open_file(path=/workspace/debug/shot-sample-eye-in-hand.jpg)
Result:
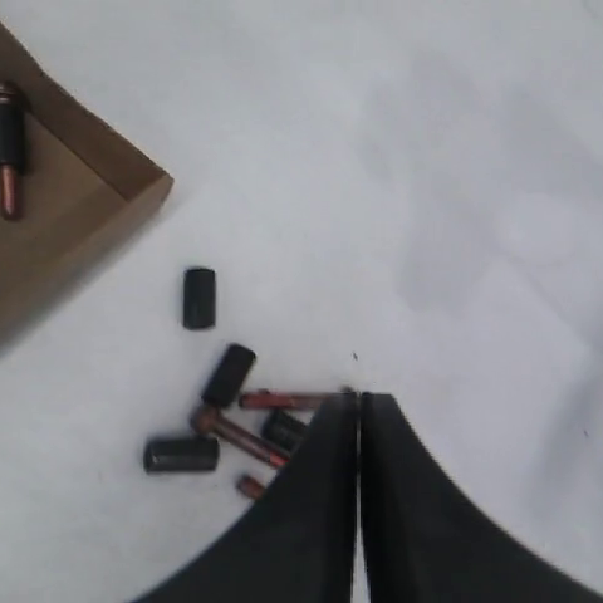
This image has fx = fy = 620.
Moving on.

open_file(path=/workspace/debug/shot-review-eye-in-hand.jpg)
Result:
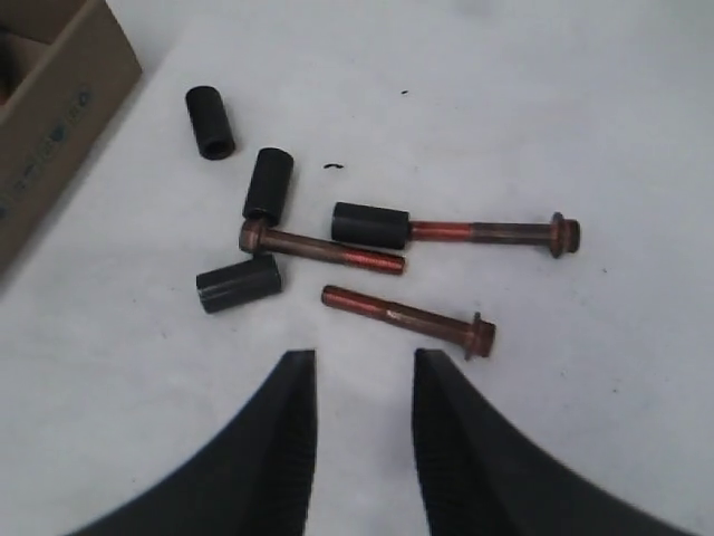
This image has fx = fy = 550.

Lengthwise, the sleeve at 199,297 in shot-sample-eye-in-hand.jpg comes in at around 3.6 cm.
